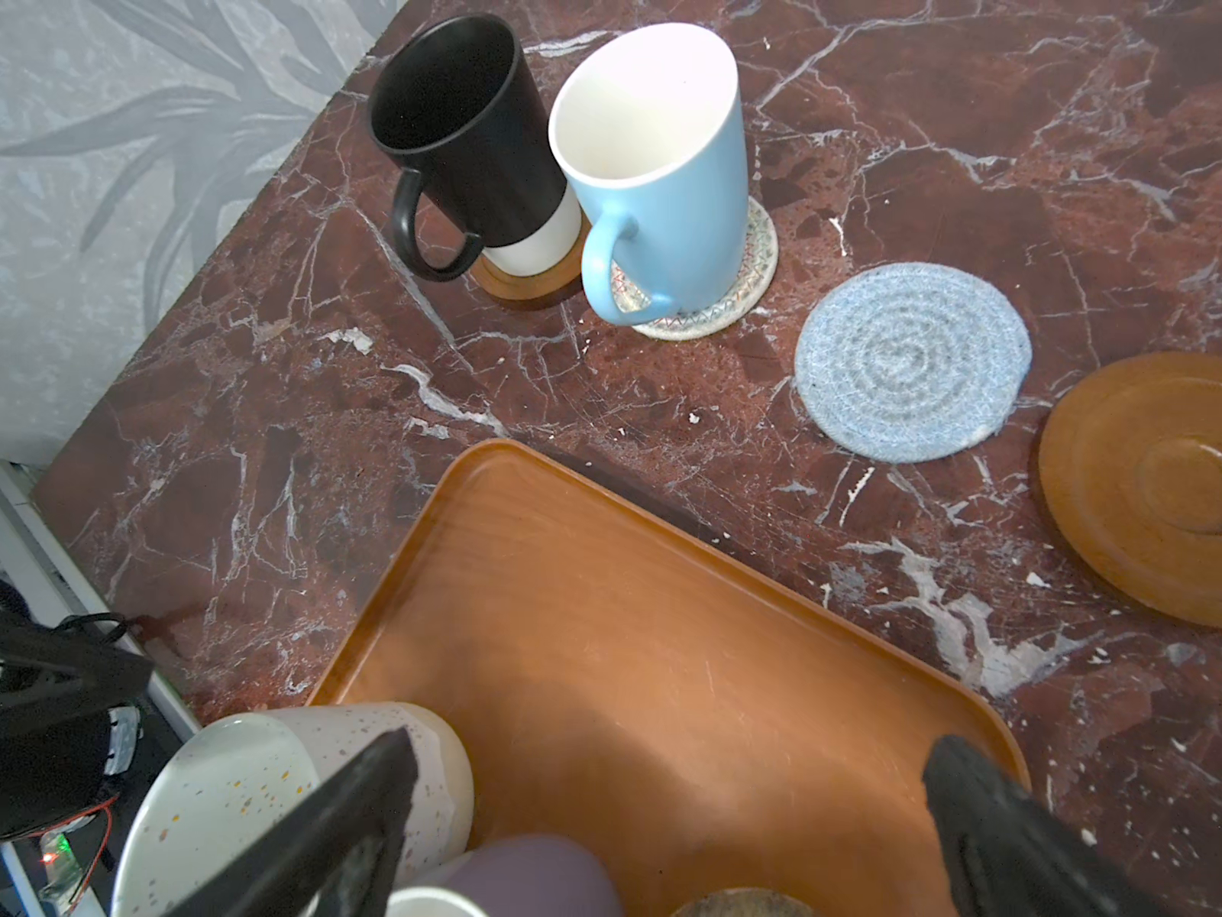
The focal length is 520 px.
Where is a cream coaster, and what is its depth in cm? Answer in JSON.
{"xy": [689, 326], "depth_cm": 30.0}
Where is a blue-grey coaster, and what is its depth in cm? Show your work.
Pixel: (913, 358)
Endpoints: (870, 457), (948, 267)
Size in pixels = √((948 − 870)² + (457 − 267)²) = 205 px
Physical size ≈ 10.6 cm
Depth = focal length × physical size ÷ size in pixels = 520 × 10.6 ÷ 205 = 26.9 cm
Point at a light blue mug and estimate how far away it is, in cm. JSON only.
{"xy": [648, 147], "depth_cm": 26.8}
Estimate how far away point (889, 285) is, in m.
0.275
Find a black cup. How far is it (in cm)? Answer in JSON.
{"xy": [490, 144], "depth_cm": 25.7}
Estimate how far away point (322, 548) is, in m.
0.328
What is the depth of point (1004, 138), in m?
0.292
